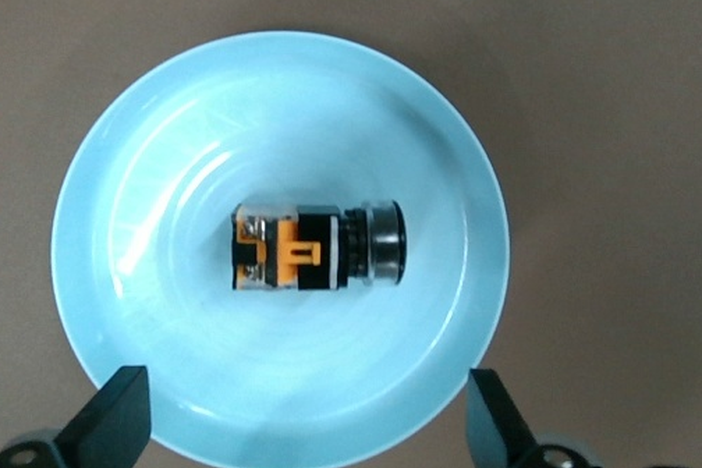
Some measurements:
- How far is the switch at (319, 248) from the end of the gripper fingers? Round it. Reply in plain English.
- I'd put it at 2 inches.
